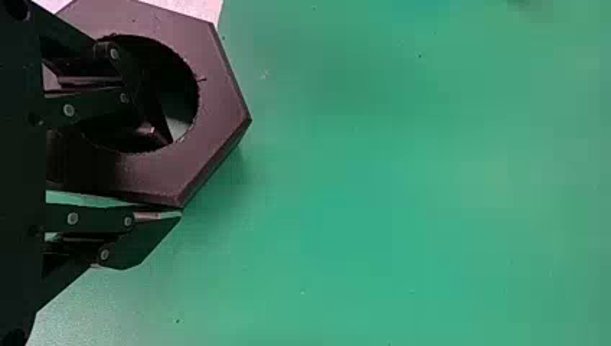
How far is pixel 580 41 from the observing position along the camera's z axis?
326mm

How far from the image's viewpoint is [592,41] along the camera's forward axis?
1.080ft

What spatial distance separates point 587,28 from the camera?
32.8 centimetres

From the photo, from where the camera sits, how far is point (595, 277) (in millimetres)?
291

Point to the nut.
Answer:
[216, 108]
